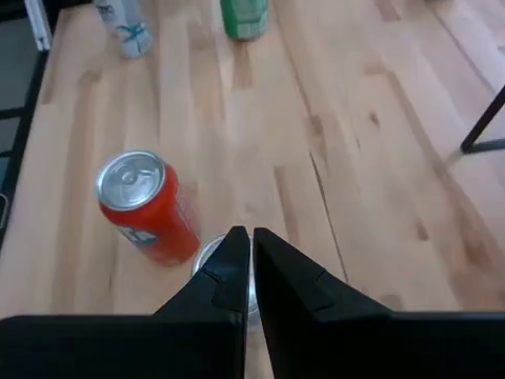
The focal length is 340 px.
(1) To slide the green soda can at (x=250, y=27) away from the red can at (x=145, y=206), which way do I push it, left or right, from the camera's view?
Solution: Right
(2) If I want a cropped picture showing the green soda can at (x=250, y=27) without the red can at (x=145, y=206), should I cut from the left or right side?
Solution: Left
(3) If the image is read out row by row starting from the top, is the red can at (x=145, y=206) reached after the green soda can at (x=250, y=27)?
Solution: Yes
(4) Which direction should the green soda can at (x=250, y=27) be pushed, away from the camera or toward the camera, so it ends up the same distance from the lens as the red can at (x=145, y=206)?
Solution: Toward the camera
